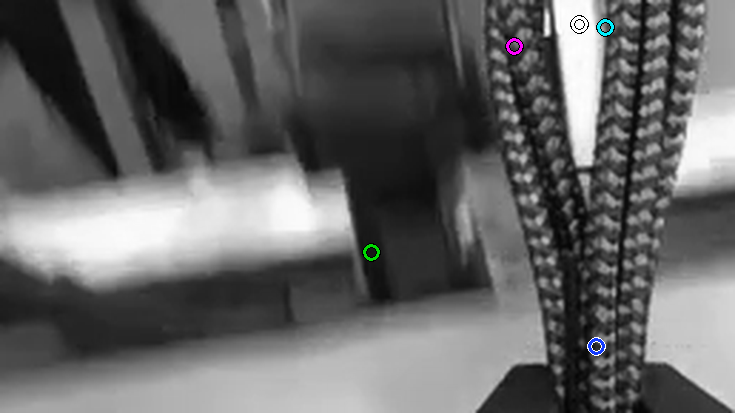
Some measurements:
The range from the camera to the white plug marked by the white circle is 9.7 centimetres.
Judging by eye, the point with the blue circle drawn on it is 8.8 centimetres from the camera.
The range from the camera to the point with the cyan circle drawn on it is 9.3 centimetres.
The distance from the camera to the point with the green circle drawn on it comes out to 44.5 centimetres.
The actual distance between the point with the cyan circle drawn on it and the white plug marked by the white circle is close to 0.5 centimetres.
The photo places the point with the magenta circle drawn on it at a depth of 9.6 centimetres.
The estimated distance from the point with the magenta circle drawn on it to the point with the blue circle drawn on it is 3.2 centimetres.
